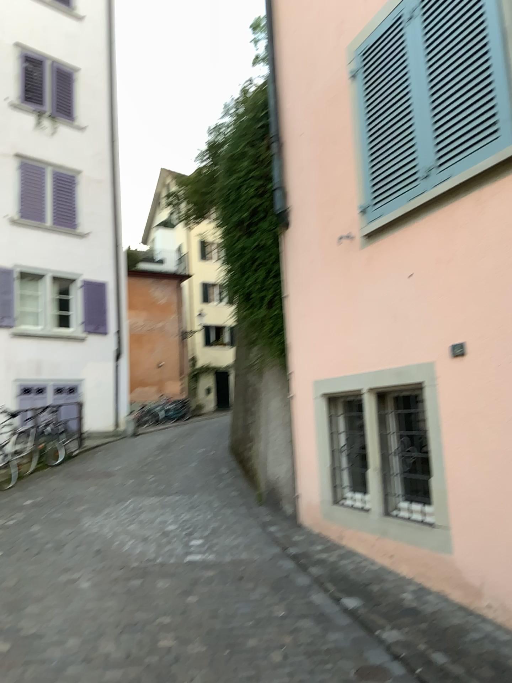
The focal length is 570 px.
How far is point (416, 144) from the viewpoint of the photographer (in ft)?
12.5

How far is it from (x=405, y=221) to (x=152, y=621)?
3073 mm

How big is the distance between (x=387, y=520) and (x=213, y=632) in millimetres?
1541

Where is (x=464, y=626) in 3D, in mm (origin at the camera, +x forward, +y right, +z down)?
(3148, 1144, 1589)

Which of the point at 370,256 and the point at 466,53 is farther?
the point at 370,256

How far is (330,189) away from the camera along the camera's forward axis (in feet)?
16.0

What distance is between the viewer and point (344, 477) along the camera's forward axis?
489 cm

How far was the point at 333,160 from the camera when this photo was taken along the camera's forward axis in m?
4.83

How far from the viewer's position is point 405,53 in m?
3.93

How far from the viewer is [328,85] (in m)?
4.93

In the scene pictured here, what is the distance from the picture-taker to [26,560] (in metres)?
4.48

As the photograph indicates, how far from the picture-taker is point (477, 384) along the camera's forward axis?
3283 millimetres

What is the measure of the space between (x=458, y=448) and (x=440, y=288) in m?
1.00

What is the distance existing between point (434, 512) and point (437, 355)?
3.32 ft

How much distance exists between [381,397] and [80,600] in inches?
98.5

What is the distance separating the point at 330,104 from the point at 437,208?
1747 millimetres

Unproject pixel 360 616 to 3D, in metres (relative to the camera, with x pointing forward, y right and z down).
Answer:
(3.41, 0.62, 1.66)

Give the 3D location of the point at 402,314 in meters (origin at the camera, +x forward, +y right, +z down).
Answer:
(3.97, 1.02, -0.17)

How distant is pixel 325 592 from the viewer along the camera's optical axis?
378cm
